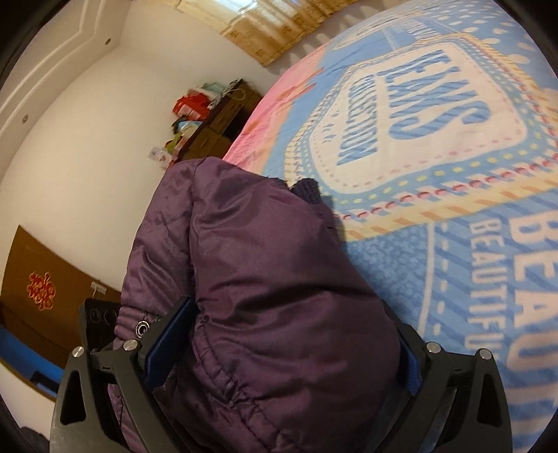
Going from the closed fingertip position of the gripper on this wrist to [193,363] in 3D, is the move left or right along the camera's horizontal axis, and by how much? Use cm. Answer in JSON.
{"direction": "left", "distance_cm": 4.3}

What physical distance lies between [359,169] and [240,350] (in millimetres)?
152

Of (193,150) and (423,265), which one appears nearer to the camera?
(423,265)

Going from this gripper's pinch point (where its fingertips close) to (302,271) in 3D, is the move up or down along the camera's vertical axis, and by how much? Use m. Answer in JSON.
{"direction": "up", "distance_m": 0.024}

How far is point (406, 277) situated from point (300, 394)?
0.074m

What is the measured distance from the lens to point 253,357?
0.075 meters

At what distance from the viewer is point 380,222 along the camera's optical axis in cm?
12.3

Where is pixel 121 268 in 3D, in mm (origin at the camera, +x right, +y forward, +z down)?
(-1296, 1408, 235)

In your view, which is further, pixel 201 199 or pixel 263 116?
pixel 263 116

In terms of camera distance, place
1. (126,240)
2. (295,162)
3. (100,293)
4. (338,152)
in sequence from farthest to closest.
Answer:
(126,240) > (100,293) > (295,162) > (338,152)

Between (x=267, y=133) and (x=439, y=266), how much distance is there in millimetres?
429

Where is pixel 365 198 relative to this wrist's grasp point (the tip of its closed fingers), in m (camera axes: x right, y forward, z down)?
(0.058, 0.012, -0.065)

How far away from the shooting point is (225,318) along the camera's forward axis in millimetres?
86

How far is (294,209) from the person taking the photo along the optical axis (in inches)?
4.05

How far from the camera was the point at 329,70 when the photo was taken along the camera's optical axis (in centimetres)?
36.8

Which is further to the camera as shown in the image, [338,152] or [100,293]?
[100,293]

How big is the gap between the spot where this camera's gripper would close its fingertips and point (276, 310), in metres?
0.048

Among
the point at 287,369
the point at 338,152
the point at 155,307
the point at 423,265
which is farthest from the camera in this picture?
the point at 338,152

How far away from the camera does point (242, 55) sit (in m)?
1.449

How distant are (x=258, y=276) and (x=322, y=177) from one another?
0.455 feet

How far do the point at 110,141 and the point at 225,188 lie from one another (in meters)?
2.121

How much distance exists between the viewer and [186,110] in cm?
166.7

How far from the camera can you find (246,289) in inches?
3.45

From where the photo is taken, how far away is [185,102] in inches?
63.63

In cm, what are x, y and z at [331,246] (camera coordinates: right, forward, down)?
(2.3, 9.5, 0.3)

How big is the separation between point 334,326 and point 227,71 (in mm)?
2390

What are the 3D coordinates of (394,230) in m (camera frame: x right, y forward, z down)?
(0.065, 0.112, -0.005)
